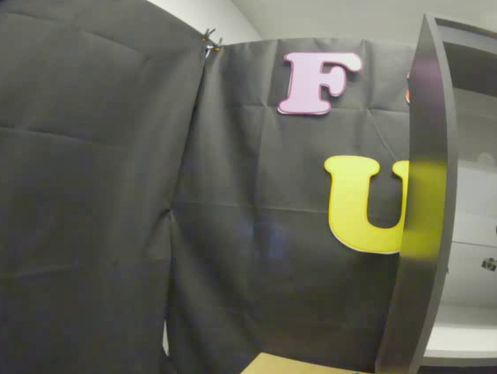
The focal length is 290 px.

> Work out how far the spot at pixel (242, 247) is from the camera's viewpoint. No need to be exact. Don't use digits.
One hundred six centimetres
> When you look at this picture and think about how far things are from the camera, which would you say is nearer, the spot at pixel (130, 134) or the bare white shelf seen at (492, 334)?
The bare white shelf seen at (492, 334)
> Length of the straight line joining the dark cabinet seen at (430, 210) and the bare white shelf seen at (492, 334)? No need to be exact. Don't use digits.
Thirty-six centimetres
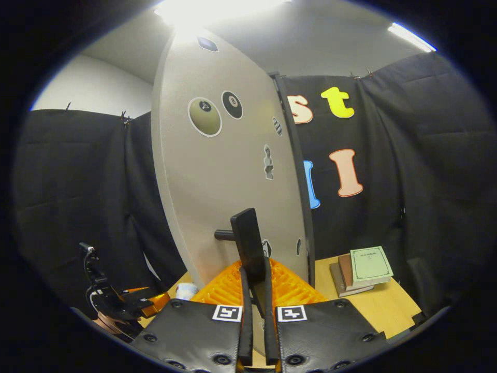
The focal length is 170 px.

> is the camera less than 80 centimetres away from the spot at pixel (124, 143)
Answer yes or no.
No
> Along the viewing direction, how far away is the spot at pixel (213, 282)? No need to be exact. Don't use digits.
Nine centimetres
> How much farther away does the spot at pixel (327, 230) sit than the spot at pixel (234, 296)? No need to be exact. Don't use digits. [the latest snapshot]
Eighty centimetres
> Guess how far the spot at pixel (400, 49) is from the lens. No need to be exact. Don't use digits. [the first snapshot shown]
One hundred two centimetres
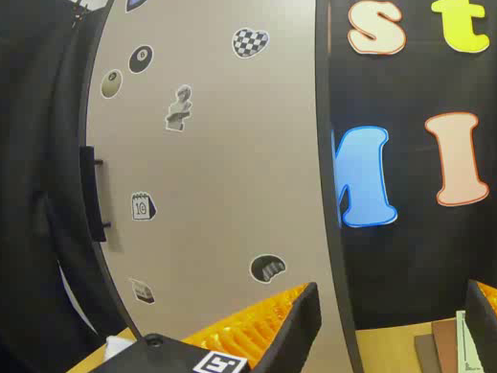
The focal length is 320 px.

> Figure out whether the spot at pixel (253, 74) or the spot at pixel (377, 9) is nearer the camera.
The spot at pixel (253, 74)
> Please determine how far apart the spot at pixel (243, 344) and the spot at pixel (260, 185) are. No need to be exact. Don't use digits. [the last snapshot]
Twenty-nine centimetres
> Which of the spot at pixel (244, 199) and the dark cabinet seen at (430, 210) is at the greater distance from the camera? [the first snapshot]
The spot at pixel (244, 199)
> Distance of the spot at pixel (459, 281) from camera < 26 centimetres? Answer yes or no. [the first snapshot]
No
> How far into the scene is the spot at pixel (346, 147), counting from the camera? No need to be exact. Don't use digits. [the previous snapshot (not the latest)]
Eighty-five centimetres
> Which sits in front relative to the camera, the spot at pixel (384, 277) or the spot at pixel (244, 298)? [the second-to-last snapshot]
The spot at pixel (244, 298)
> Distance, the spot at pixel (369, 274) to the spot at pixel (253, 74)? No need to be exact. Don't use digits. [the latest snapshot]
Eighty-eight centimetres
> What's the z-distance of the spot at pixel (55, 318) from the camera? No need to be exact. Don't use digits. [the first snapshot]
Sixty-nine centimetres
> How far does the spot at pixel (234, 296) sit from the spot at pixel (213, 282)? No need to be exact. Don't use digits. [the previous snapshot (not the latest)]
Two centimetres
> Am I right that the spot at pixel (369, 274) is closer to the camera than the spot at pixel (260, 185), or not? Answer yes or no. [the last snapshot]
No
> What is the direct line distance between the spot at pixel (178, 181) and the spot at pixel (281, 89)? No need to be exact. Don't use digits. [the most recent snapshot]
Nineteen centimetres
